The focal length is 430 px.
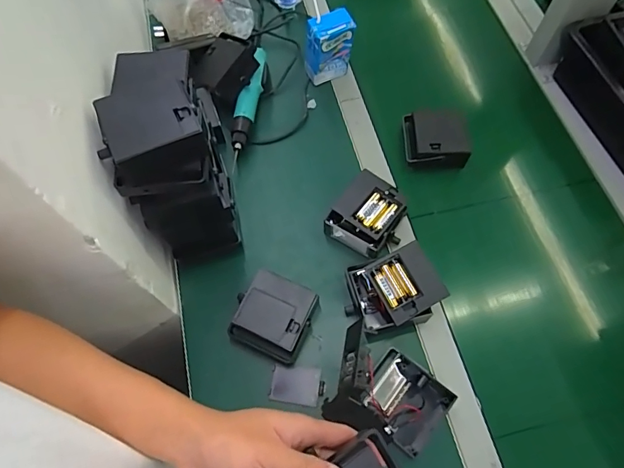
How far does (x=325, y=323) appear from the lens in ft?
1.92

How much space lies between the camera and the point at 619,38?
0.62m

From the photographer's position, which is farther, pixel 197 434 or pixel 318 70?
pixel 318 70

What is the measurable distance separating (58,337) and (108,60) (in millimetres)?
304

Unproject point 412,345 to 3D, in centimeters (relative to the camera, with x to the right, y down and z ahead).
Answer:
(13.0, 14.5, 56.5)

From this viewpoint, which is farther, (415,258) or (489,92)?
(489,92)

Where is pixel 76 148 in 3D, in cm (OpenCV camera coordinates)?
(-20.8, -7.5, 38.3)

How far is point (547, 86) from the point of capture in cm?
76.7

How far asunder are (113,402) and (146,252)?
231mm

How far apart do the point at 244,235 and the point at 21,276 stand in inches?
11.68

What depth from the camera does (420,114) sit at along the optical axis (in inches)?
27.46

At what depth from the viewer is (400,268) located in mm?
552

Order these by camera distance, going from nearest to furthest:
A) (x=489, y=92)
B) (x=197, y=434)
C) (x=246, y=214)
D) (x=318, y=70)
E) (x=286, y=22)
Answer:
(x=197, y=434) → (x=246, y=214) → (x=318, y=70) → (x=286, y=22) → (x=489, y=92)

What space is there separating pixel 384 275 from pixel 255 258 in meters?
0.19

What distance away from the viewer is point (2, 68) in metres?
0.30

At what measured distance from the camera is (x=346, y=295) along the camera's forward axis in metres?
0.59

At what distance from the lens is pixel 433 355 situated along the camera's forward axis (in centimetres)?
55.9

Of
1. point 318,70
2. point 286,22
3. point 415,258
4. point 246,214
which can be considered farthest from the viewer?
point 286,22

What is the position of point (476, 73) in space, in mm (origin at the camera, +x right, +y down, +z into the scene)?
(360, -350, 950)

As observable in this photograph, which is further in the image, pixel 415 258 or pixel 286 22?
pixel 286 22

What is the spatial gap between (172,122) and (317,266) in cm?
28.7

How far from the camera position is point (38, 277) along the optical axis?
0.40m

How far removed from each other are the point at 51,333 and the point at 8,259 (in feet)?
0.26
